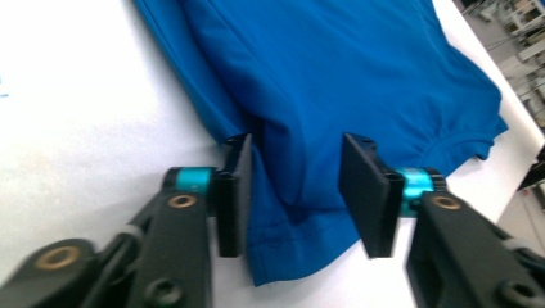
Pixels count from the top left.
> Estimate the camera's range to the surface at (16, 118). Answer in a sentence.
The camera sees the surface at (16, 118) at a depth of 8.0 cm.
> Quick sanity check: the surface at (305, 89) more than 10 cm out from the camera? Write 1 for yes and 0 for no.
1
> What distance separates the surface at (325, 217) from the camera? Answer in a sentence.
Seen from the camera, the surface at (325, 217) lies at a depth of 11.0 cm.
